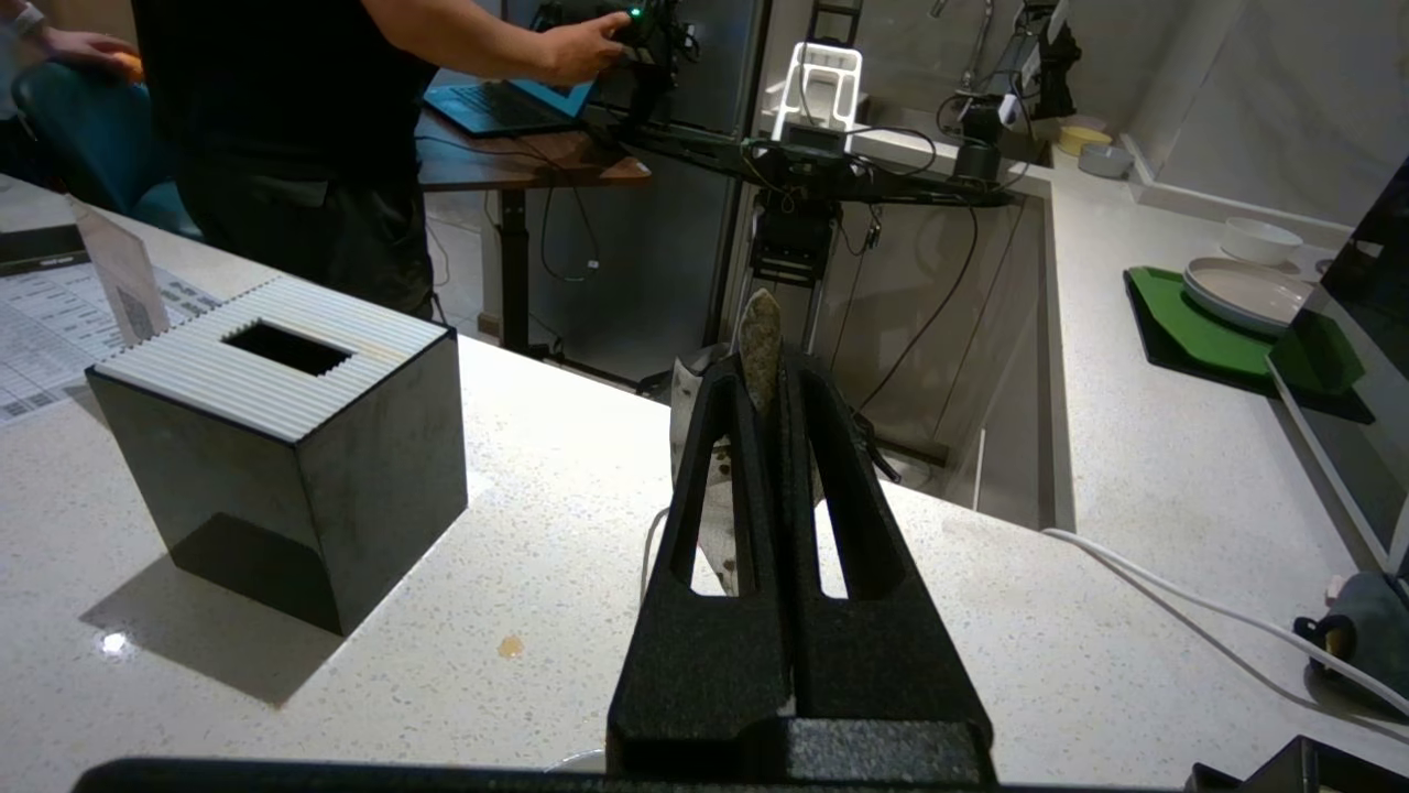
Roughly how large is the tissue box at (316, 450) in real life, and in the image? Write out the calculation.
Actual size ~ 20.6 cm
Endpoints: (242, 296), (385, 595)
Apparent size = sqrt((385 - 242)**2 + (595 - 296)**2) = 331 px
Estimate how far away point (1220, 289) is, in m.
0.945
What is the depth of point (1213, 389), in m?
0.798
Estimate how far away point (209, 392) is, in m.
0.366
